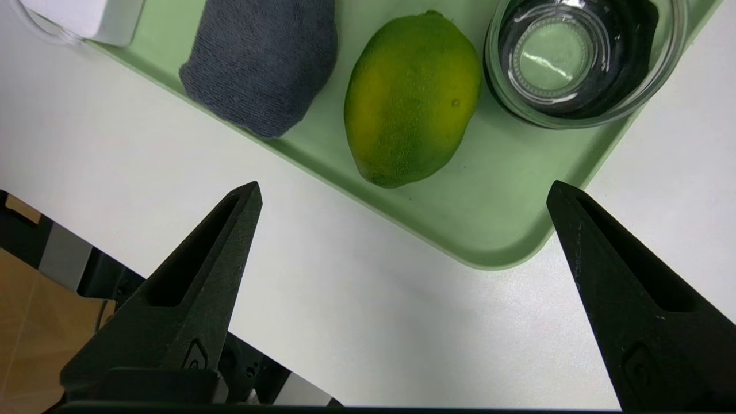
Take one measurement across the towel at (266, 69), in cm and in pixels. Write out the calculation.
Physical size ≈ 8.1 cm
Endpoints: (179, 69), (332, 69)
Size in pixels = 332 - 179 = 153 px
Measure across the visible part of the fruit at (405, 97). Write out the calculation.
Physical size ≈ 6.0 cm
Endpoints: (351, 73), (467, 125)
Size in pixels = √((467 - 351)² + (125 - 73)²) = 127 px
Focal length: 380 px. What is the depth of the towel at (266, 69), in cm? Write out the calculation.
Distance from the camera = focal length · physical size / size in pixels = 380 · 8.1 / 153 = 20.1 cm
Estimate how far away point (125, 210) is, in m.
0.266
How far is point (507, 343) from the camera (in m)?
0.244
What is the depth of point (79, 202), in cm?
27.1
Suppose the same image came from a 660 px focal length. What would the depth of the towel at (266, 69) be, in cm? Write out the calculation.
Distance from the camera = focal length · physical size / size in pixels = 660 · 8.1 / 153 = 34.9 cm
